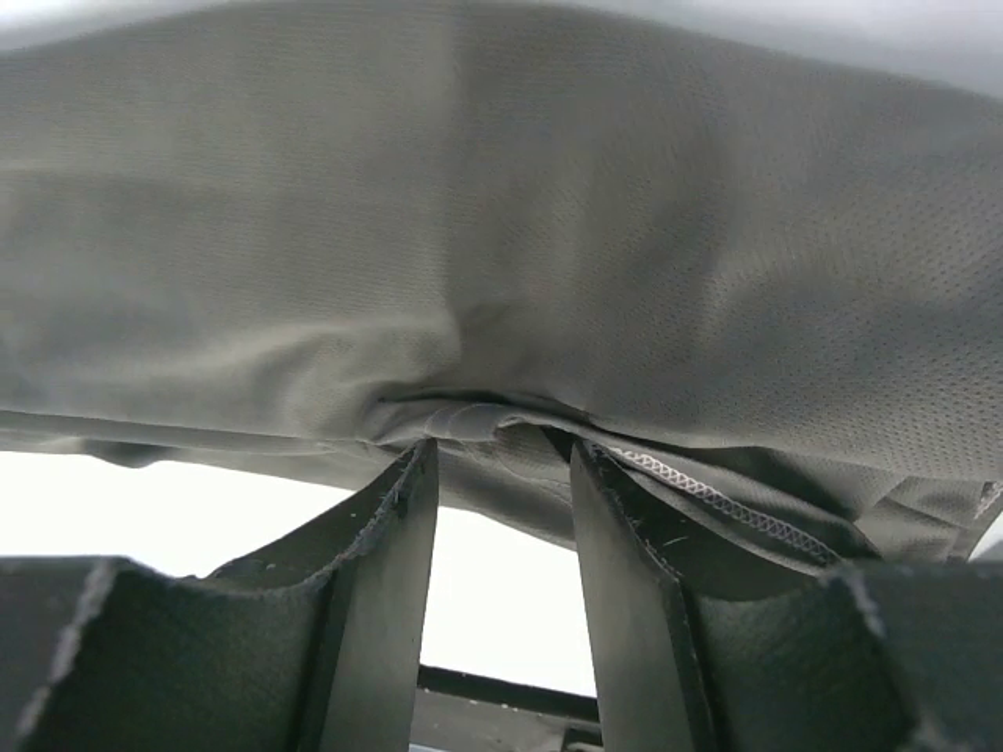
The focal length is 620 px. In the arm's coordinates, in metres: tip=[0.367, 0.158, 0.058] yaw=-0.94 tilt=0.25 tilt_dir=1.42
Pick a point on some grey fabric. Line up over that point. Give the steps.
Grey fabric: pixel (315, 235)
Going straight down, the gripper lands at: (516, 399)
Error right in the image ≈ -0.051 m
Error up in the image ≈ 0.041 m
Image right, in the arm's axes = (cos(yaw), sin(yaw)) = (cos(-0.94), sin(-0.94)) = (0.590, -0.808)
Image up, in the arm's axes = (-sin(yaw), cos(yaw)) = (0.808, 0.590)
Move = error right × image right + error up × image up = -0.051 × (0.590, -0.808) + 0.041 × (0.808, 0.590) = (0.003, 0.065) m
New position = tip + move = (0.367, 0.158) + (0.003, 0.065) = (0.370, 0.223) m
Length of the move = √(0.003² + 0.065²) = 0.065 m
Lined up to begin with (within 0.02 m)? 0.065 ≥ 0.02, so no
